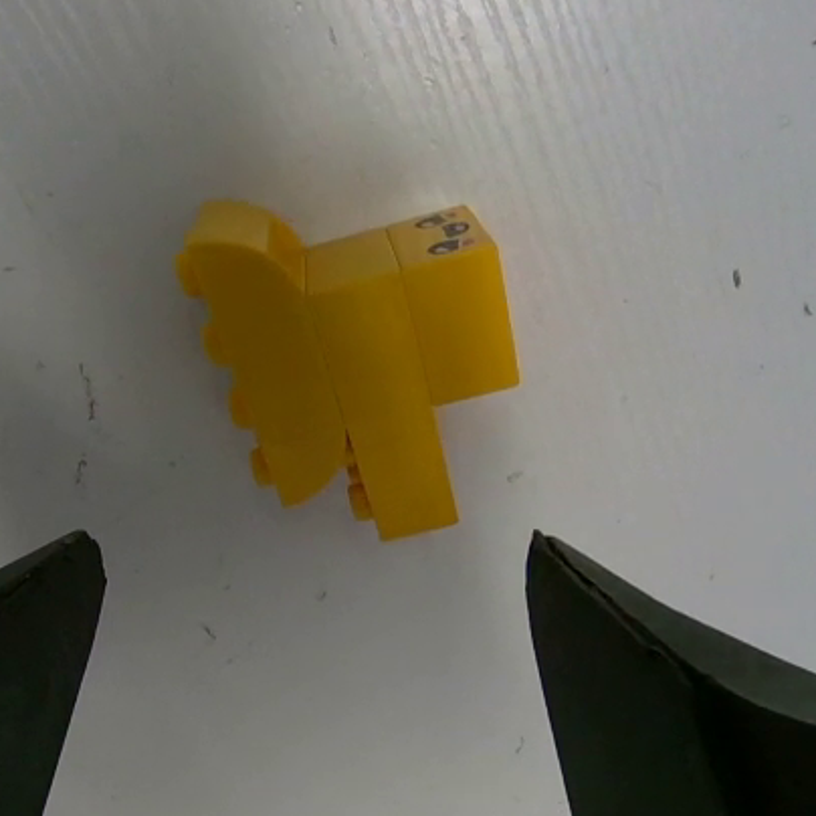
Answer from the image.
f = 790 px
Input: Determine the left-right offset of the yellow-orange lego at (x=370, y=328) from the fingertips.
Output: 0.011 m to the right.
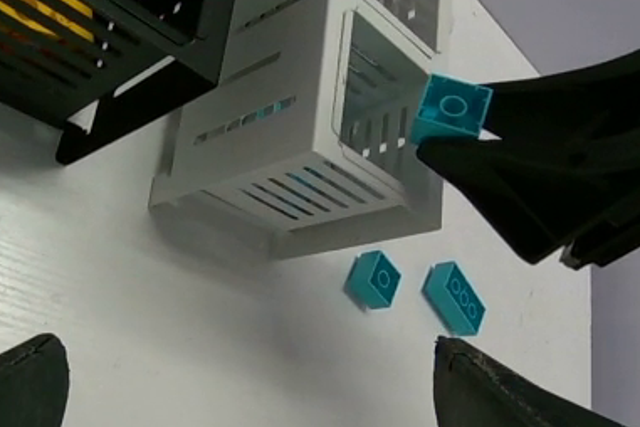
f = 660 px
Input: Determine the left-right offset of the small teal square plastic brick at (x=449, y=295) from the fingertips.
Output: 0.156 m to the right.
